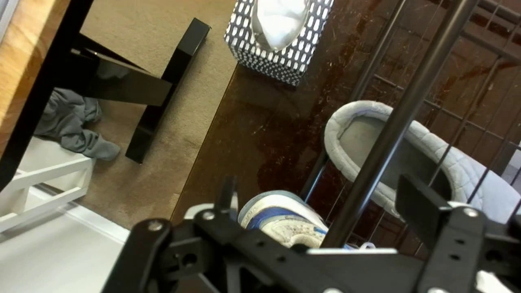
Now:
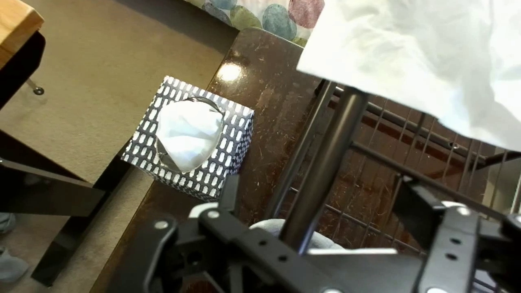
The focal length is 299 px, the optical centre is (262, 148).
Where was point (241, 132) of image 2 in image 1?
[327, 9]
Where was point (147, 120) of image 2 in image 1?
[241, 2]
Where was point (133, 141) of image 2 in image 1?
[231, 23]
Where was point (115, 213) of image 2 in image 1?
[182, 103]
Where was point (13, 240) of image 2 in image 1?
[104, 127]
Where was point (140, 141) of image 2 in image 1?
[237, 23]
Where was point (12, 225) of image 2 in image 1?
[100, 115]
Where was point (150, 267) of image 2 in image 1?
on the gripper
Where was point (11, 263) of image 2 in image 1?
[106, 145]
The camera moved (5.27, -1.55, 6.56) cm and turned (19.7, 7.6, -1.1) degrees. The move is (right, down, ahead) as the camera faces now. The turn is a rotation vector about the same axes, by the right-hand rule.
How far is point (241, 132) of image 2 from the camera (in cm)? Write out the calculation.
Same point in image 1: (327, 9)
Lens distortion: small
With the camera's turn undone = (327, 9) rotated by (-19.7, -7.6, 1.1) degrees = (284, 123)
Disparity in x = 284 - 241 = 43 px
Pixels from centre = 284 - 262 = 22 px
Depth = (focal length * move right - pixels from centre * move ahead) / disparity = (299 * 5.27 - 22 * 6.56) / 43 = (1575.73 - 144.32) / 43 = 1431.41 / 43 = 33.3 cm
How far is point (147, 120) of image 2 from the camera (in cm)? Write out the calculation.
Same point in image 1: (241, 2)
Lens distortion: small
With the camera's turn undone = (241, 2) rotated by (-19.7, -7.6, 1.1) degrees = (206, 113)
Disparity in x = 206 - 147 = 59 px
Pixels from centre = 206 - 262 = -56 px
Depth = (focal length * move right - pixels from centre * move ahead) / disparity = (299 * 5.27 - (-56) * 6.56) / 59 = (1575.73 - (-367.36)) / 59 = 1943.09 / 59 = 32.9 cm
